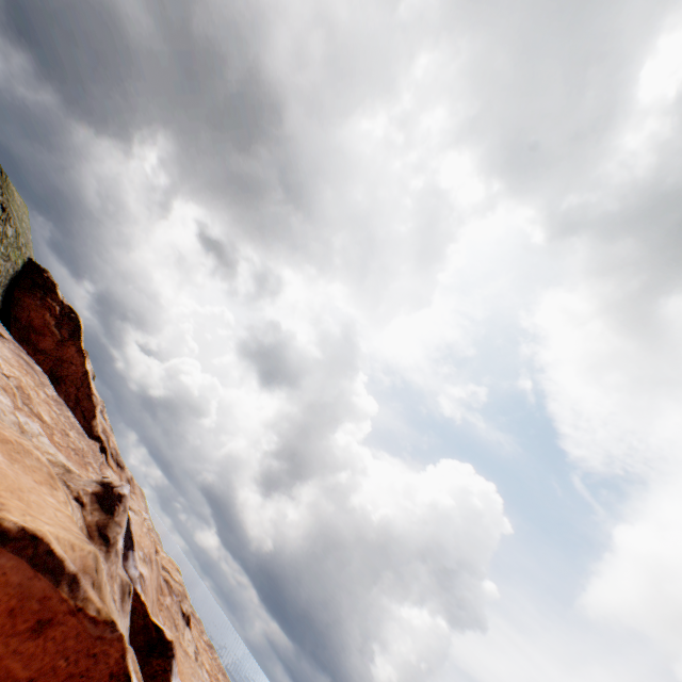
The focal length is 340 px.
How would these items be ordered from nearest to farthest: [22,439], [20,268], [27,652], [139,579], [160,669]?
1. [27,652]
2. [22,439]
3. [160,669]
4. [139,579]
5. [20,268]

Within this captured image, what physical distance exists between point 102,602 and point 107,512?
54.1ft

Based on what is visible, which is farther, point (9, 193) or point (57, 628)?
point (9, 193)

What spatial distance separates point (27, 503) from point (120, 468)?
2099 inches

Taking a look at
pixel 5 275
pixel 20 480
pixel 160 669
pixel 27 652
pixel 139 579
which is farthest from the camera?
pixel 5 275

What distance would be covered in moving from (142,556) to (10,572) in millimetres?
28464

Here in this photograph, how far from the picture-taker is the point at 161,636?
25359 mm

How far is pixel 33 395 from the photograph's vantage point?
90.3 ft

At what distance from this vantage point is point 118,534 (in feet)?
72.1

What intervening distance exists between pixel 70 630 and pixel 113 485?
60.9 feet

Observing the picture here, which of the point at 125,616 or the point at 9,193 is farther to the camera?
the point at 9,193

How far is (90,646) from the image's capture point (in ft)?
27.4

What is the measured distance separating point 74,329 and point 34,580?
4910cm

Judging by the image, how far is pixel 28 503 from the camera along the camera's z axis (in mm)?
8891

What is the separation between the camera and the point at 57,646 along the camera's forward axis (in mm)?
7734

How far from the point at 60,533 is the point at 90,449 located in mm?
27979

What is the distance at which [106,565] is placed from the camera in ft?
65.5

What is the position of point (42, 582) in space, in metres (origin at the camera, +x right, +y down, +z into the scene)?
(-6.44, 5.20, 7.34)

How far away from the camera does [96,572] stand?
902 centimetres

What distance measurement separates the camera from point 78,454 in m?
28.1

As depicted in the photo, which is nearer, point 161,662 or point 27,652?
point 27,652

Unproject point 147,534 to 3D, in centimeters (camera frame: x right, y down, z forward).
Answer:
(-1852, 1852, 3266)

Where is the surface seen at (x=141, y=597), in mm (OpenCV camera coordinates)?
(-15225, 19529, 25984)
